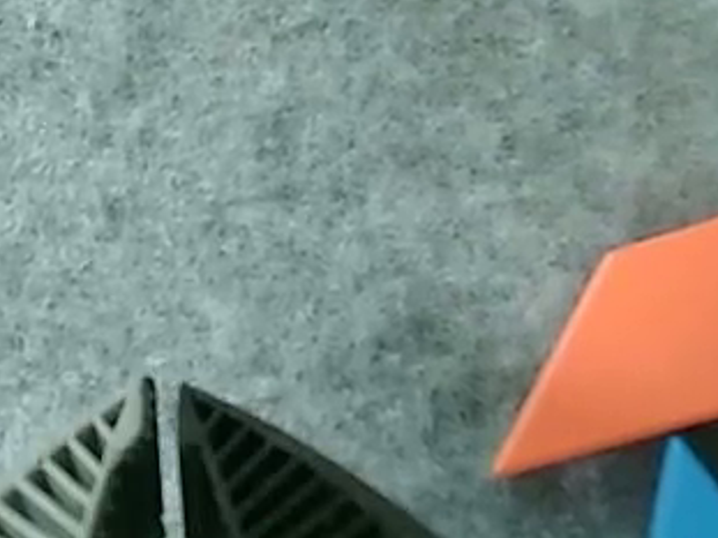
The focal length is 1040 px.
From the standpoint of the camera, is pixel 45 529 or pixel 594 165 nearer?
pixel 45 529

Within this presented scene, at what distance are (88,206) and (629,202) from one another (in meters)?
0.09

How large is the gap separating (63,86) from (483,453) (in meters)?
0.10

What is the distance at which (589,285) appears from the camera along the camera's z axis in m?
0.15

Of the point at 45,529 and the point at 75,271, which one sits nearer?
the point at 45,529

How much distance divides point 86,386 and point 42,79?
57 mm

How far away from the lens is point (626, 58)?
0.536 feet

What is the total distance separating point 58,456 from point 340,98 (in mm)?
84

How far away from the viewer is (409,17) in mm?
172

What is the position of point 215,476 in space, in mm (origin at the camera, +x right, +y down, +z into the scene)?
(-15, 22, 111)

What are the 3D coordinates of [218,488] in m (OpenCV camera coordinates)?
(-0.015, 0.023, 0.109)

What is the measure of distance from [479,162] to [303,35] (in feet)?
0.12

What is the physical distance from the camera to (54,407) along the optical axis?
17.1 cm

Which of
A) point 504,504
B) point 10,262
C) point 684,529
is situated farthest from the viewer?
point 10,262

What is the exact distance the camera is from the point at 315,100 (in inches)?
6.79

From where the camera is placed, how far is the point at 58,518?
0.10 meters

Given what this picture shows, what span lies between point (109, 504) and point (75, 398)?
0.231 ft

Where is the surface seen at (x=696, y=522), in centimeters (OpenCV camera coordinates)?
(4.1, 3.1, 13.2)

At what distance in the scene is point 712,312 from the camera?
138 mm

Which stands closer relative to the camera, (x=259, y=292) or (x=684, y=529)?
(x=684, y=529)

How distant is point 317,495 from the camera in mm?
107

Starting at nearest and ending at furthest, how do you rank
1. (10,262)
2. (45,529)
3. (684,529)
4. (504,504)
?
(45,529) < (684,529) < (504,504) < (10,262)

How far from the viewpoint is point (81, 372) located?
6.74 inches
